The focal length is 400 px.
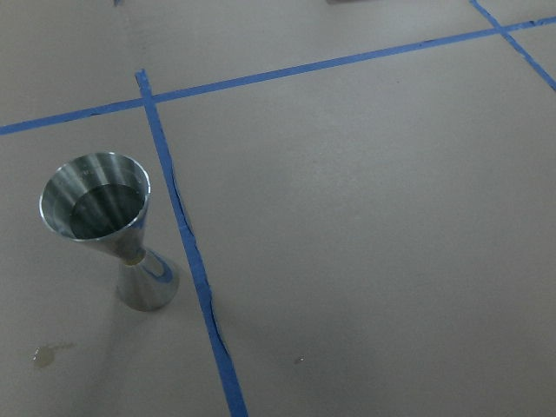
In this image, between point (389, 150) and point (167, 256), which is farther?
point (389, 150)

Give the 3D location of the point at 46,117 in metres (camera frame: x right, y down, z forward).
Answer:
(-0.201, -0.081, 0.349)

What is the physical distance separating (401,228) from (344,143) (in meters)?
0.09

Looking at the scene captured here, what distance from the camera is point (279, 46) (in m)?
0.42

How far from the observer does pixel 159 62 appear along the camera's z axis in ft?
1.29

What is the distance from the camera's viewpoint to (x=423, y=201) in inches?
13.16

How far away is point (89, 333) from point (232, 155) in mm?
172

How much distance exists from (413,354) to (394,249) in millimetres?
77

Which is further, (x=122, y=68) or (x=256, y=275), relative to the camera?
(x=122, y=68)

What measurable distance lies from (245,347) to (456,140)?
0.26 m

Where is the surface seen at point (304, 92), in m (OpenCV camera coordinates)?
(0.025, -0.113, 0.387)

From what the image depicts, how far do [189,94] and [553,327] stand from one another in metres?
0.35

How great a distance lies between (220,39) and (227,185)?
18.0cm

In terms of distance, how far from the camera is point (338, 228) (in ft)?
1.04

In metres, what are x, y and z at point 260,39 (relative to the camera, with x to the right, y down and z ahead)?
(-0.019, -0.178, 0.421)

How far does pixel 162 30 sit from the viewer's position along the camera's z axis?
417 mm

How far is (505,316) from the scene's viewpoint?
0.951 feet

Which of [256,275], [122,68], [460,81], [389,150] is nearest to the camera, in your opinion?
[256,275]

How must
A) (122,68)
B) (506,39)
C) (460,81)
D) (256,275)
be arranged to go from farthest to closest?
(506,39), (460,81), (122,68), (256,275)

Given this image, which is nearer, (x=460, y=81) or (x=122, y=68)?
(x=122, y=68)

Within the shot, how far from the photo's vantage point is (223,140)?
0.35 metres

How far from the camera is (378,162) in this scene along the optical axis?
1.154 ft

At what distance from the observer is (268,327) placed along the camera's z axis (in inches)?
10.78
